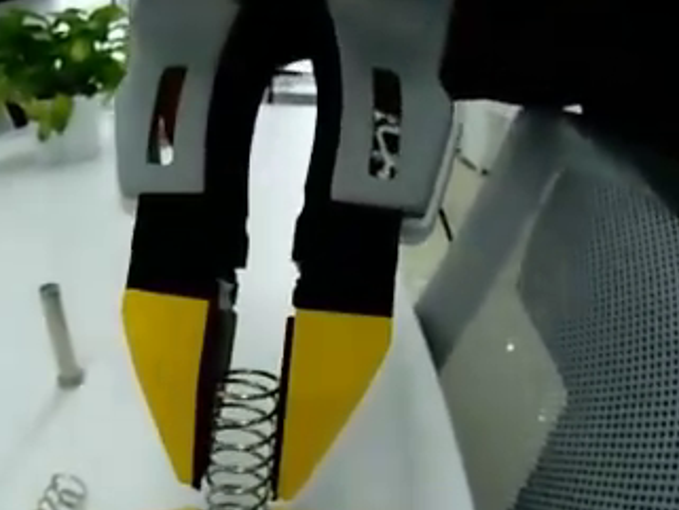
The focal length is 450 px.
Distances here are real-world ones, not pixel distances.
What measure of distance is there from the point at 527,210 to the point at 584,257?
2.26 inches

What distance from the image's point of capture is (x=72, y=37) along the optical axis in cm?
62.3

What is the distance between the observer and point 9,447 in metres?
0.150

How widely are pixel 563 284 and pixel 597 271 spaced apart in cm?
2.5

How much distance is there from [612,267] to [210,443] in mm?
196

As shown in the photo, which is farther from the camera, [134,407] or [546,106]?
[546,106]

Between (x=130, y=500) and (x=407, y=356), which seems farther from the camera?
(x=407, y=356)

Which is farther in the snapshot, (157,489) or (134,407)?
(134,407)

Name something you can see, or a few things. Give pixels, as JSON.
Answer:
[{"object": "spring", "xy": [242, 449]}]

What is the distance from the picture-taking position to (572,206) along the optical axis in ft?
0.748

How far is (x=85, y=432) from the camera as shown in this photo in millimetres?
171

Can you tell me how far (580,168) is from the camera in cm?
22.7

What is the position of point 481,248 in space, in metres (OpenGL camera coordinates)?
(0.095, 0.006, -0.290)

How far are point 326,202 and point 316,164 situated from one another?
1.1 centimetres

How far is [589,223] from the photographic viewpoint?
215 millimetres

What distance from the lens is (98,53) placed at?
66.5 cm

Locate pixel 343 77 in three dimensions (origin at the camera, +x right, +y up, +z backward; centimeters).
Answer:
(0.2, 4.1, -9.9)

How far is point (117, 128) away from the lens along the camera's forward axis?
0.317 feet
